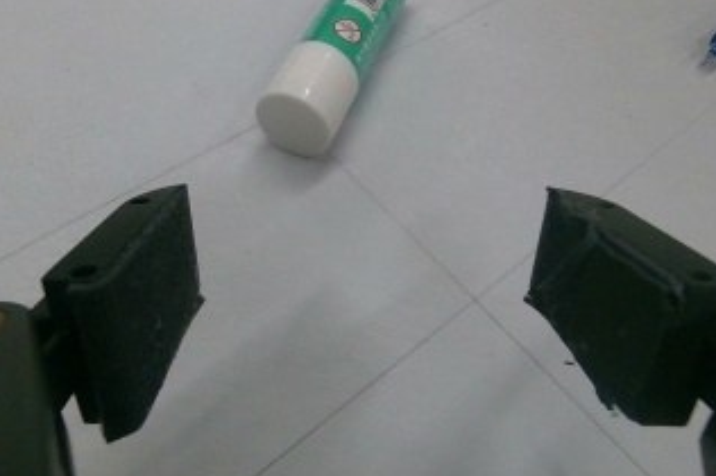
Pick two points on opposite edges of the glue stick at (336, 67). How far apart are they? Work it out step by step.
True span ≈ 2.3 cm
Edge pixels: (296, 46), (360, 80)
Apparent span = √((360 − 296)² + (80 − 46)²) = 72 px
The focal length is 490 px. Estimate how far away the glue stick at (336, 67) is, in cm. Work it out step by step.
Depth = focal length × true span / apparent span = 490 × 2.3 / 72 = 15.7 cm
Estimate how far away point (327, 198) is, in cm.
15.6
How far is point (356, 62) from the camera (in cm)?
15.7
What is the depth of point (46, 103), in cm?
17.1
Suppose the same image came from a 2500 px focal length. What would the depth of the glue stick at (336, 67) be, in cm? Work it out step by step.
Depth = focal length × true span / apparent span = 2500 × 2.3 / 72 = 79.9 cm
